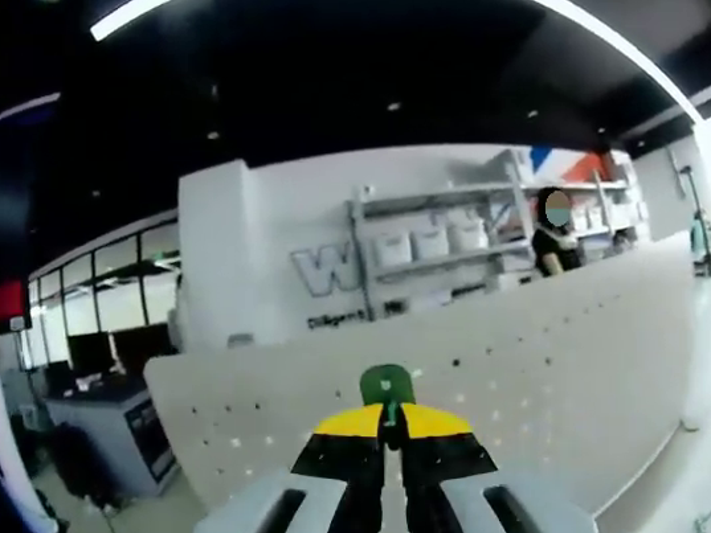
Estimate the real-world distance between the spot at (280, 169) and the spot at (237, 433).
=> About 2.88 m
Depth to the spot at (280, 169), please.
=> About 2.71 m
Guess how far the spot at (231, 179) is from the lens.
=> About 2.43 m
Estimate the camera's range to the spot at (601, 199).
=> About 2.40 m
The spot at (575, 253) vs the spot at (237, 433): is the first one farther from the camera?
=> Yes
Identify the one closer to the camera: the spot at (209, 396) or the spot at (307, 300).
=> The spot at (209, 396)
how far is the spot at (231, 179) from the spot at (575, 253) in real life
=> About 2.88 m
